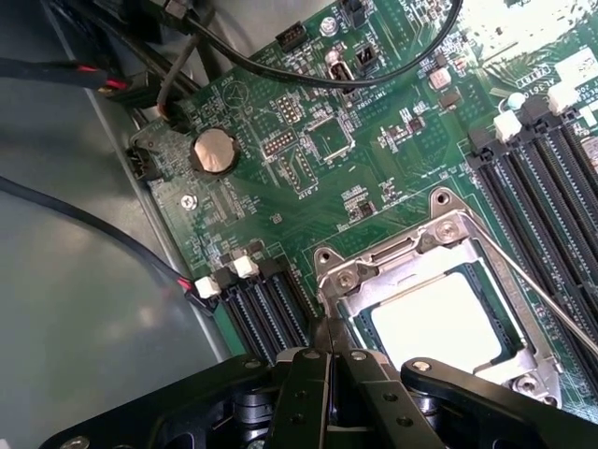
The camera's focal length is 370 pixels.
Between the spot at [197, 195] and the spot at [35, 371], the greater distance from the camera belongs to the spot at [197, 195].
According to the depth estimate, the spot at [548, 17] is 5.5 inches from the camera.
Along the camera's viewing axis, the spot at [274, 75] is 5.4 inches out.
